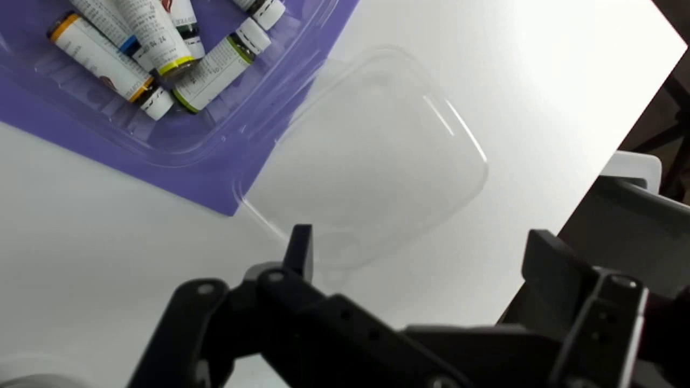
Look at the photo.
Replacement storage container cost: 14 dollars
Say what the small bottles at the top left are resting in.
The small bottles are in a clear plastic container.
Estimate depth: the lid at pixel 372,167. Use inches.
14.8 inches
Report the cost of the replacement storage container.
The replacement storage container costs 14 dollars.
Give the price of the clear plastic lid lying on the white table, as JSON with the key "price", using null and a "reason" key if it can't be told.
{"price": null, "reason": "The photo doesn't show what it cost."}
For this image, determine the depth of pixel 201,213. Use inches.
13.3 inches
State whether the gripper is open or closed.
The gripper is open.
